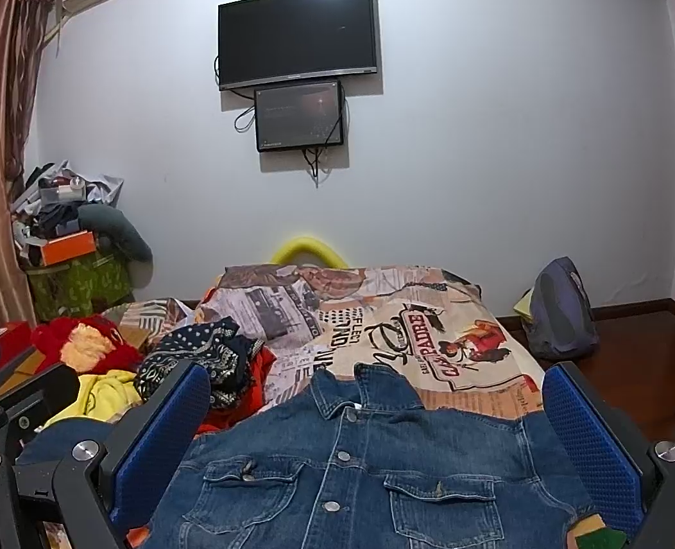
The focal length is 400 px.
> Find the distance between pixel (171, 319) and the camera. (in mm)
1306 millimeters
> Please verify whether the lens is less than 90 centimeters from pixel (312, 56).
Nope
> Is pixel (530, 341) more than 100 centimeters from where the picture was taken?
Yep
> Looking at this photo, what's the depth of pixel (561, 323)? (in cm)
154.5 centimeters
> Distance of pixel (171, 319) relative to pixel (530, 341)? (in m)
1.534 meters
